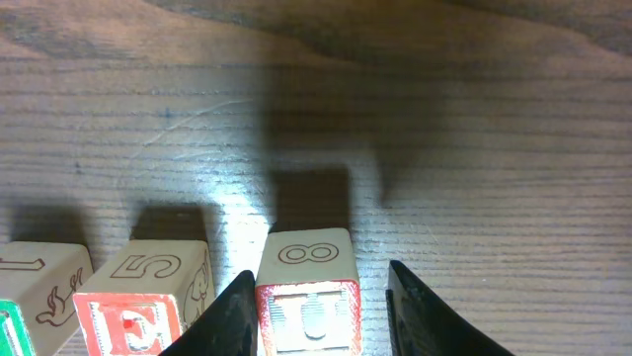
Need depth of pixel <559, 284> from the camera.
12.5 cm
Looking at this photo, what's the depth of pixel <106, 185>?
11.2 cm
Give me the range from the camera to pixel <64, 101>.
10.3 cm
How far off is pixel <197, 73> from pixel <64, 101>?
4.5 cm
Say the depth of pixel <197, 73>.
10.0 cm
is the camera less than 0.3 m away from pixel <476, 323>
Yes
